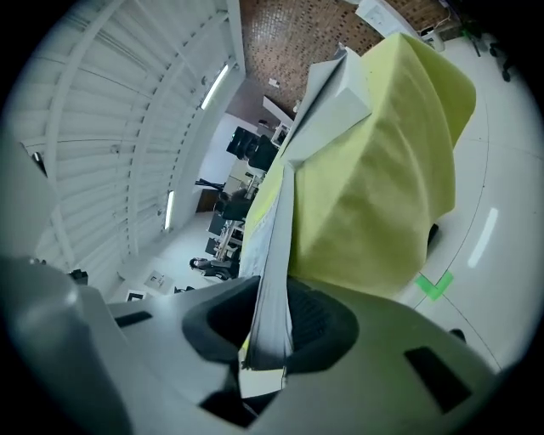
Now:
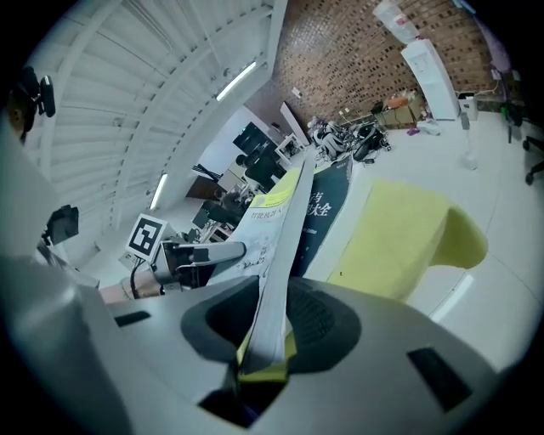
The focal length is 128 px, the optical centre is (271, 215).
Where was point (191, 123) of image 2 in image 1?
[184, 138]
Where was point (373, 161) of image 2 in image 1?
hidden
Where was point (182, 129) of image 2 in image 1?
[176, 146]
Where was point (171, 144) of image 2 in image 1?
[170, 163]
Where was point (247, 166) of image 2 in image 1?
[249, 156]
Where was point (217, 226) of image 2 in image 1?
[233, 226]
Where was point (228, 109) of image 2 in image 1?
[213, 117]
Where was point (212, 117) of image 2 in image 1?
[202, 128]
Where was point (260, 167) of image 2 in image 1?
[261, 154]
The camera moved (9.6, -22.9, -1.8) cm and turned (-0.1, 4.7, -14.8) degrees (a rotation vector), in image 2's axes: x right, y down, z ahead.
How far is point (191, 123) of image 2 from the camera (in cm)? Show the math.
Match in image 1: (184, 138)
Lens distortion: too large to triangulate
Depth by eye: about 252.5 cm
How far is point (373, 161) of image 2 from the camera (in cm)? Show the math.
Match in image 1: hidden, so can't triangulate
Depth by eye: about 127.1 cm
